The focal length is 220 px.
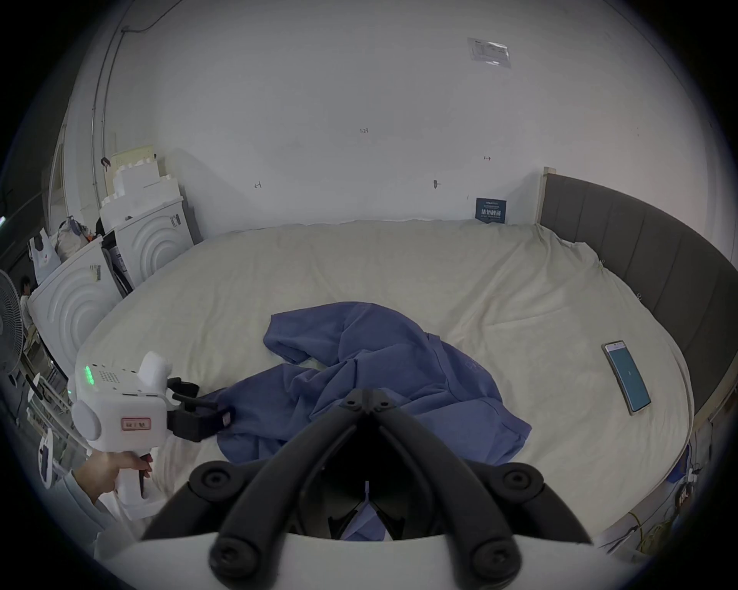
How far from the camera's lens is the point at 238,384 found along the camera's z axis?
27.1cm

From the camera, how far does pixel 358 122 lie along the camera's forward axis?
0.843m

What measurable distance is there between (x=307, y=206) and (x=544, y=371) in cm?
121.8

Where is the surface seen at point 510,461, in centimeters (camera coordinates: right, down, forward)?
(16.7, 19.6, 17.2)

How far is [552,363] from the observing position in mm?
270

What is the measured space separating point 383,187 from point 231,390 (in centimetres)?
105.6

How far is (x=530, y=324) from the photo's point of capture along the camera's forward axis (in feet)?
1.138

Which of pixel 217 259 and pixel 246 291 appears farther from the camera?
pixel 217 259

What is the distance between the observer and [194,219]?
121.7 cm

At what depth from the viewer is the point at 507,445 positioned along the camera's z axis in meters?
0.173

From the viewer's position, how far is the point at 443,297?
1.455ft

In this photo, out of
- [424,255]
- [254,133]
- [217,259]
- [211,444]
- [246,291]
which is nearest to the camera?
[211,444]

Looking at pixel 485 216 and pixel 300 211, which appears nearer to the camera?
pixel 485 216

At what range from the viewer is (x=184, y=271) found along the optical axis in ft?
2.325

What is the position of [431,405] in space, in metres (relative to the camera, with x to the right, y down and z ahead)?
(0.076, 0.134, 0.239)

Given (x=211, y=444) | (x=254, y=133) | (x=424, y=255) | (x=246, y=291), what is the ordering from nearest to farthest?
(x=211, y=444) → (x=246, y=291) → (x=424, y=255) → (x=254, y=133)

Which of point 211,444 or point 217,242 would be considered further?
point 217,242

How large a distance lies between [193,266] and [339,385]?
905 millimetres

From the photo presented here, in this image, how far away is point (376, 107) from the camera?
0.793 meters

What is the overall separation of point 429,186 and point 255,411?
3.667 ft

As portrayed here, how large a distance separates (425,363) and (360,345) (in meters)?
0.106

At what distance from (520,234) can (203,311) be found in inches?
44.51

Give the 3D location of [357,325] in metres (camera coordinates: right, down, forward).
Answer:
(-0.020, 0.052, 0.372)
